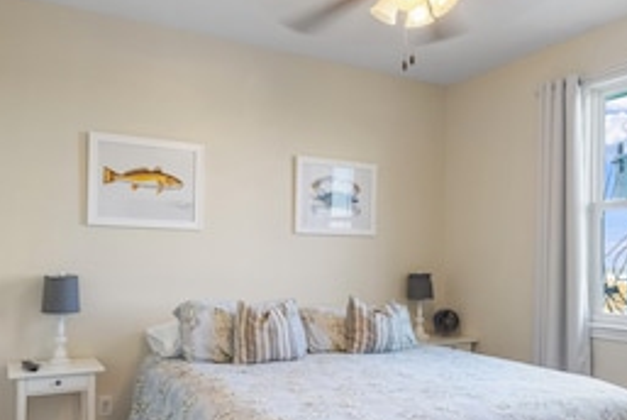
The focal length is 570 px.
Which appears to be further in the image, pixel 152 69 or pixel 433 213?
pixel 433 213

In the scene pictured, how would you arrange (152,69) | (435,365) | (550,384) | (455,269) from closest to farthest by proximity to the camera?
(550,384)
(435,365)
(152,69)
(455,269)

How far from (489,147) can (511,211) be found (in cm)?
53

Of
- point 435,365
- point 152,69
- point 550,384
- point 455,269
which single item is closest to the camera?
point 550,384

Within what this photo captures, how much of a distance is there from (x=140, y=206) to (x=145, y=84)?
76cm

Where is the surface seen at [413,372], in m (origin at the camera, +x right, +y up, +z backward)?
(0.50, -0.84, -2.87)

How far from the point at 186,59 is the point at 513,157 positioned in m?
2.37

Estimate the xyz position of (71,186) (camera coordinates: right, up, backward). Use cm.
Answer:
(-145, 12, -337)

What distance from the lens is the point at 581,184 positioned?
12.2 feet

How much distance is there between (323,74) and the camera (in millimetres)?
4280

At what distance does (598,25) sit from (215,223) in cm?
267

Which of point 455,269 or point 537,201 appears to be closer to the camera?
point 537,201

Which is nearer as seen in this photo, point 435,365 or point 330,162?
point 435,365

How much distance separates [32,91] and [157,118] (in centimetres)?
72

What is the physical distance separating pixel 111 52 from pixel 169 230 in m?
1.14

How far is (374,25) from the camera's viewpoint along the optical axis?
3588mm

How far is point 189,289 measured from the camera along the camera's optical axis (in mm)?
3656

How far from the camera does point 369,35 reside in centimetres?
378

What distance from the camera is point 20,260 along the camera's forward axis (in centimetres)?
319

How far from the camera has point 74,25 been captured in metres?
3.44

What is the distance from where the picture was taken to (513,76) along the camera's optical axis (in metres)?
4.24

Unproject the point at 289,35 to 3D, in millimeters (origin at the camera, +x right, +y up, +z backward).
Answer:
(-175, 1111, -3834)

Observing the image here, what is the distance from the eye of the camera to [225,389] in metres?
2.46
